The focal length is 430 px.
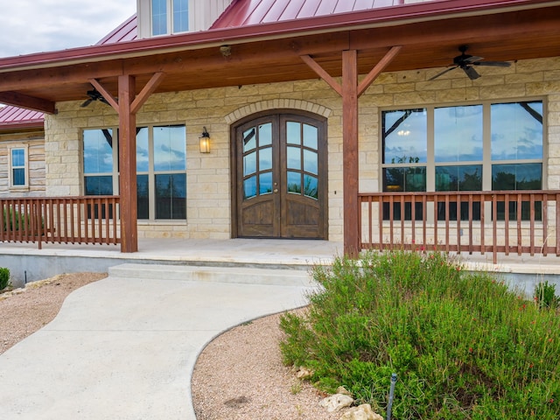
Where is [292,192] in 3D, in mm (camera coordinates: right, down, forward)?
(233, -313, 7828)

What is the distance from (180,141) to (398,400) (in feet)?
23.4

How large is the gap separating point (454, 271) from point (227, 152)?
5.46 metres

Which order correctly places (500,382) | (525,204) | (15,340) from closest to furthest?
(500,382), (15,340), (525,204)

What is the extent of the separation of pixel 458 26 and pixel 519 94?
2.25m

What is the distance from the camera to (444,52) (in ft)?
19.6

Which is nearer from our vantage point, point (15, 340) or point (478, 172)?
point (15, 340)

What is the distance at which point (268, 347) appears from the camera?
3.20 metres

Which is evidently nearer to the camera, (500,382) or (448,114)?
(500,382)

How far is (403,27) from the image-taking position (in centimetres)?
505

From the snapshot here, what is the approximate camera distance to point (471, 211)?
4984mm

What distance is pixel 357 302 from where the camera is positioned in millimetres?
2879

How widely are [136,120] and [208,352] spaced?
6651 millimetres

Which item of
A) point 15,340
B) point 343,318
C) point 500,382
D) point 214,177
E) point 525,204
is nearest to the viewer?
point 500,382

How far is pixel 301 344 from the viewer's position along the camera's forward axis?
2.80 m

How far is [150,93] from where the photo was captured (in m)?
6.20

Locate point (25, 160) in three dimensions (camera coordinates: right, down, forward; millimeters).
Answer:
(-6494, -1263, 10914)

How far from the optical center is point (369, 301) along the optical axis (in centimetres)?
286

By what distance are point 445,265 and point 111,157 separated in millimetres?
7550

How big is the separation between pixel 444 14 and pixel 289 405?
423 centimetres

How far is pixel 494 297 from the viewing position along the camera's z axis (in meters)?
3.06

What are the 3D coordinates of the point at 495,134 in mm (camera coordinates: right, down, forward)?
(3383, -1187, 6699)

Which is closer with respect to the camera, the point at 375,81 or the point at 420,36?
the point at 420,36
